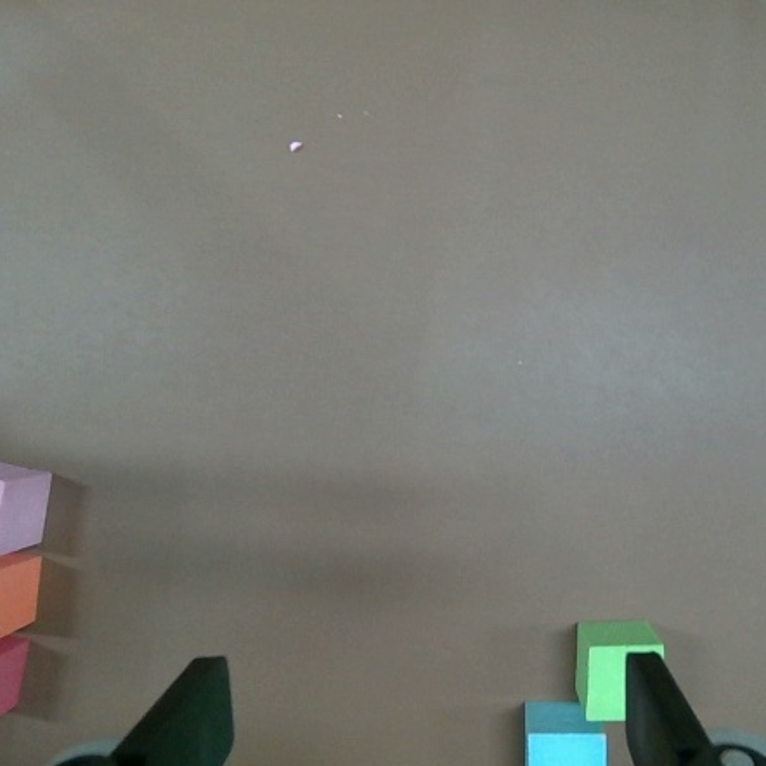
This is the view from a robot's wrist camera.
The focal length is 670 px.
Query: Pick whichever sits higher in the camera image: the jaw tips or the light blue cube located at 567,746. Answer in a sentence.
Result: The jaw tips are higher in the camera image.
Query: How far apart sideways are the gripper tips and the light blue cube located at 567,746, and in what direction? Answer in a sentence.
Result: Compared with the fingertips, the light blue cube located at 567,746 sits off to the side by 3 in to the right.
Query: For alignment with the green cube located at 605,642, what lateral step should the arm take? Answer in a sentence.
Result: Lining my fingers up with the green cube located at 605,642 takes a sideways move of 5 in to the right.
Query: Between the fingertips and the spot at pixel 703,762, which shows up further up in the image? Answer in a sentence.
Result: In the image, the fingertips appear further up.
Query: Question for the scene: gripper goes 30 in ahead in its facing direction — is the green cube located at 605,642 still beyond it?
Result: No.
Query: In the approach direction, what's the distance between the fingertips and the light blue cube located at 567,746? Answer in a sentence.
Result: Counting only the direction the gripper points, the light blue cube located at 567,746 is ahead of the jaw tips by 13 in.
